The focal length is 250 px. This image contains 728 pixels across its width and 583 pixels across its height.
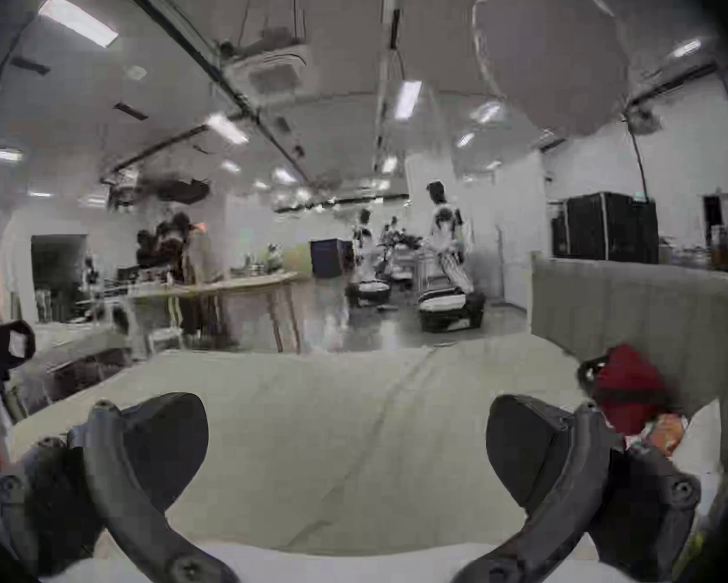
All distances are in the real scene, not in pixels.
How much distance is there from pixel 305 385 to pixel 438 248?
6.266ft

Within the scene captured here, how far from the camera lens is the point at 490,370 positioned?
765 mm

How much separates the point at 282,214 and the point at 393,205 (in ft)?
12.218

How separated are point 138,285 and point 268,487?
9.239ft

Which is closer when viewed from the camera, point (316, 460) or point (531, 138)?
point (316, 460)

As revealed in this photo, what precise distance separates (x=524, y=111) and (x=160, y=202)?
881.0 cm

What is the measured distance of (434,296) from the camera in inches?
103.51

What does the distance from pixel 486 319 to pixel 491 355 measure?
77.72 inches

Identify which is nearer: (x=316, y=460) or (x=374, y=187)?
(x=316, y=460)

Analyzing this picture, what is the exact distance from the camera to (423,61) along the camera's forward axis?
147.94 inches

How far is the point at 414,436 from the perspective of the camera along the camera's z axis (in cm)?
52.4

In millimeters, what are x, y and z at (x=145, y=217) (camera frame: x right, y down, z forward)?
(-6581, -2158, 5405)

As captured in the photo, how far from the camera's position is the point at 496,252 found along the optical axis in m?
3.151

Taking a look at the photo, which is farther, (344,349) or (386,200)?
(386,200)

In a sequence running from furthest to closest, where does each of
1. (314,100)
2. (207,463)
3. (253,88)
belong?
1. (314,100)
2. (253,88)
3. (207,463)

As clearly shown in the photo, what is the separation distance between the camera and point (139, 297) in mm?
1835

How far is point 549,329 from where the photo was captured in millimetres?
847

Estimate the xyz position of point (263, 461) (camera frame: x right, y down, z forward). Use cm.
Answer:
(-21.7, 38.5, 45.1)

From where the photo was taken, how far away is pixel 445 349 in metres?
1.011

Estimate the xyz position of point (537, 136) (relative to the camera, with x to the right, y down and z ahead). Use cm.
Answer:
(598.1, -504.2, 602.7)

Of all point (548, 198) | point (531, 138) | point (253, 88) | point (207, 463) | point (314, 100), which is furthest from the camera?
point (531, 138)

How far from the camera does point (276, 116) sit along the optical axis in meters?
5.532

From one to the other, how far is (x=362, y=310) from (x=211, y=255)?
91.28 inches
